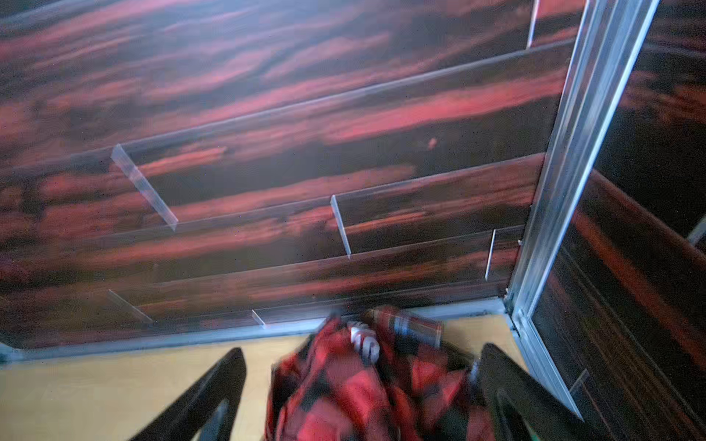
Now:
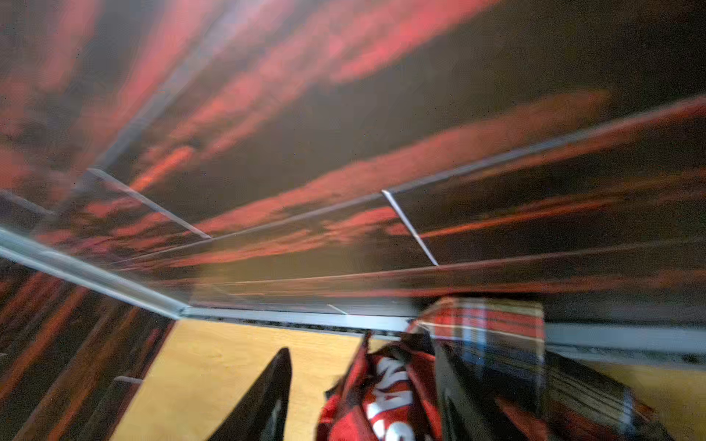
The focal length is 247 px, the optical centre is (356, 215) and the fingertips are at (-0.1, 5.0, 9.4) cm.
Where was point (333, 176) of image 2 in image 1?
[307, 183]
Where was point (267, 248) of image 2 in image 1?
[230, 234]
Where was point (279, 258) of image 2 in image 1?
[236, 247]
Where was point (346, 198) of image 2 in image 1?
[310, 197]
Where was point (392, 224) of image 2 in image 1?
[332, 218]
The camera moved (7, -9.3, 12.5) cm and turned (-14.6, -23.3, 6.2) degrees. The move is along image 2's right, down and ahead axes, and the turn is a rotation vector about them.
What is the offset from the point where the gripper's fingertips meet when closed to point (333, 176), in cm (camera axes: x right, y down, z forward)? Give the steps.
In image 1: (307, 183)
Lens distortion: small
Corrected for the turn = (307, 183) rotated by (14.6, 23.3, -6.2) degrees = (402, 115)
Parallax in x = 402 - 333 = 69 px
Pixels from centre = 402 - 356 = 46 px
Depth = (focal length * move right - pixels from centre * move ahead) / parallax = (247 * 7 - 46 * 12.5) / 69 = (1729 - 575) / 69 = 1154 / 69 = 16.7 cm
Right of the camera: about -1.5 cm
Down from the camera: about -2.5 cm
From the fingertips = (right, down, depth) - fingertips = (-1.5, -2.5, 16.7) - (-0.1, 5.0, 9.4) = (-1.4, -7.5, 7.3) cm
Between the fingers? no
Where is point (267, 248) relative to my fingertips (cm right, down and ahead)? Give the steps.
In image 1: (230, 234)
Lens distortion: small
Corrected for the turn = (230, 234) rotated by (14.6, 23.3, -6.2) degrees = (339, 178)
Parallax in x = 339 - 267 = 72 px
Pixels from centre = 339 - 356 = -17 px
Depth = (focal length * move right - pixels from centre * move ahead) / parallax = (247 * 7 - (-17) * 12.5) / 72 = (1729 - (-212.5)) / 72 = 1941.5 / 72 = 27.0 cm
Right of the camera: about -9.7 cm
Down from the camera: about 3.3 cm
From the fingertips = (right, down, depth) - fingertips = (-9.7, 3.3, 27.0) - (-0.1, 5.0, 9.4) = (-9.6, -1.7, 17.6) cm
Between the fingers? no
